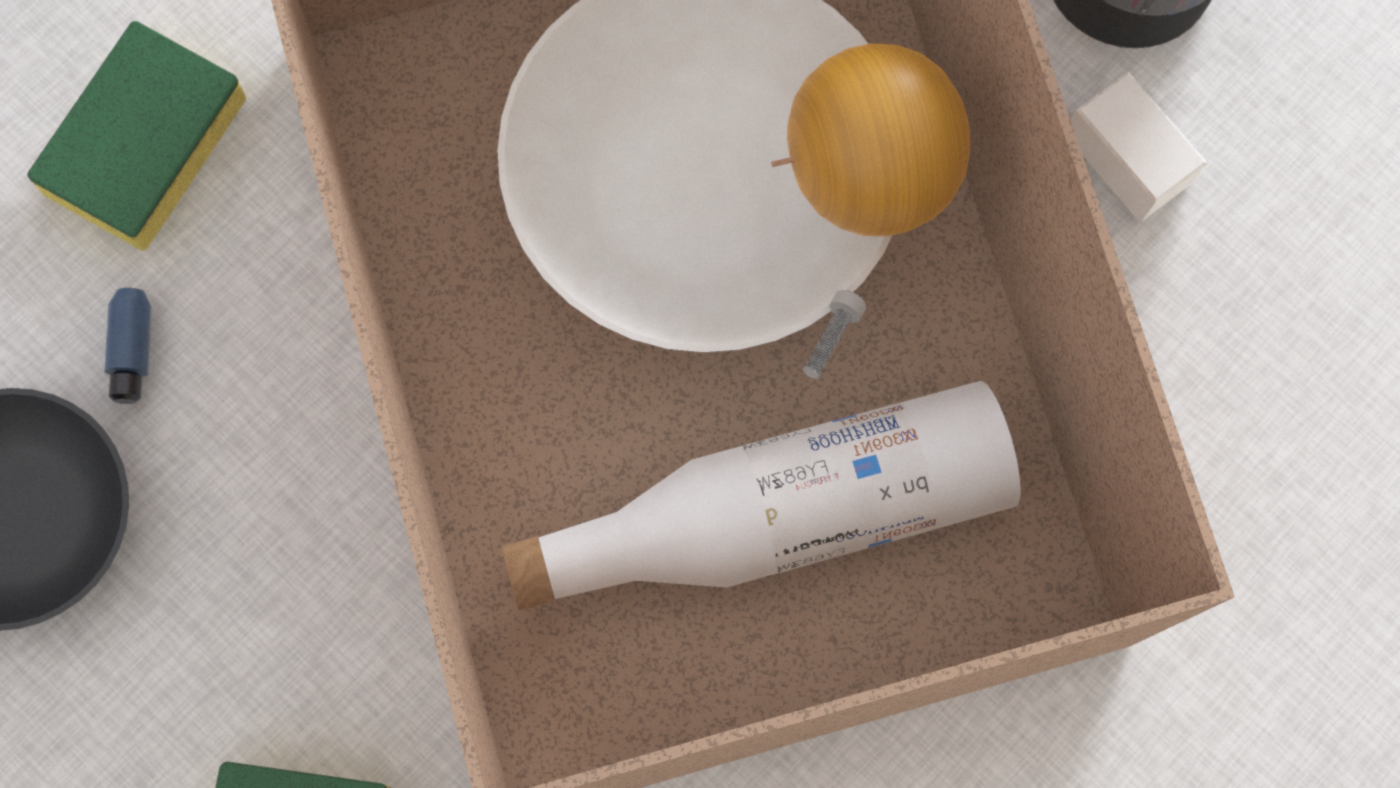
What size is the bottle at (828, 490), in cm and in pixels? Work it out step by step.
Physical size: about 23.1 cm
Edge pixels: (510, 578), (1011, 440)
Size in pixels = sqrt((1011 - 510)^2 + (578 - 440)^2) = 520 px
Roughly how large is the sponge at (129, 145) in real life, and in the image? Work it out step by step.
Physical size: about 9.5 cm
Edge pixels: (82, 217), (192, 51)
Size in pixels = sqrt((192 - 82)^2 + (217 - 51)^2) = 199 px
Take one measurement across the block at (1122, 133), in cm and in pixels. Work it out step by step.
Physical size: about 6.1 cm
Edge pixels: (1093, 98), (1175, 195)
Size in pixels = sqrt((1175 - 1093)^2 + (195 - 98)^2) = 127 px
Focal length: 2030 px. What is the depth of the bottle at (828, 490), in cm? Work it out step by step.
Depth = focal length * physical size / size in pixels = 2030 * 23.1 / 520 = 90.2 cm
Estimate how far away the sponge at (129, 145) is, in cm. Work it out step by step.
Depth = focal length * physical size / size in pixels = 2030 * 9.5 / 199 = 96.9 cm
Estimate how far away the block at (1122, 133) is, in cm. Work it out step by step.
Depth = focal length * physical size / size in pixels = 2030 * 6.1 / 127 = 97.5 cm
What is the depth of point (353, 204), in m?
0.968
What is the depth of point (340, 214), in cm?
83.2
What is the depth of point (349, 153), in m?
0.989
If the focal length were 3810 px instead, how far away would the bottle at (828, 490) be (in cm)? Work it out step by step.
Depth = focal length * physical size / size in pixels = 3810 * 23.1 / 520 = 169.3 cm
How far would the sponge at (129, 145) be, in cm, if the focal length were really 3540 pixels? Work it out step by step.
Depth = focal length * physical size / size in pixels = 3540 * 9.5 / 199 = 169.0 cm
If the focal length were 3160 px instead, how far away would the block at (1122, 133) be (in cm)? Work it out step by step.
Depth = focal length * physical size / size in pixels = 3160 * 6.1 / 127 = 151.8 cm
